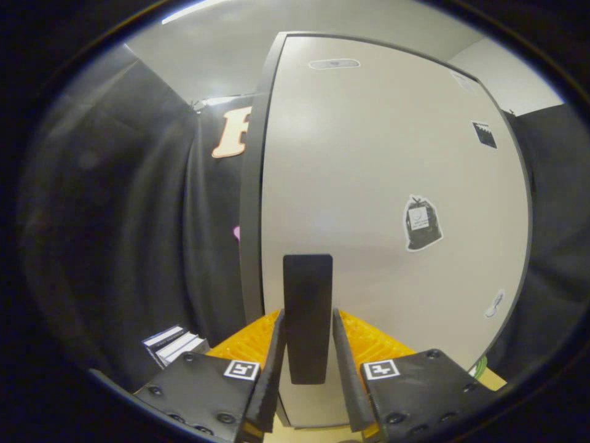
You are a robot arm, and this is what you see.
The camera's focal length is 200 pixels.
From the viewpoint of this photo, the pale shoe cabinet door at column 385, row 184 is 15 cm away.
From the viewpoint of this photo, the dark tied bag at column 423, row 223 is 15 cm away.
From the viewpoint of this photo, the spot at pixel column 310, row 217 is 15 cm away.
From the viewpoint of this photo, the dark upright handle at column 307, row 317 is 12 cm away.
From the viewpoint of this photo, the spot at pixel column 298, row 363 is 12 cm away.
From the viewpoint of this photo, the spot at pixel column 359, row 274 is 15 cm away.
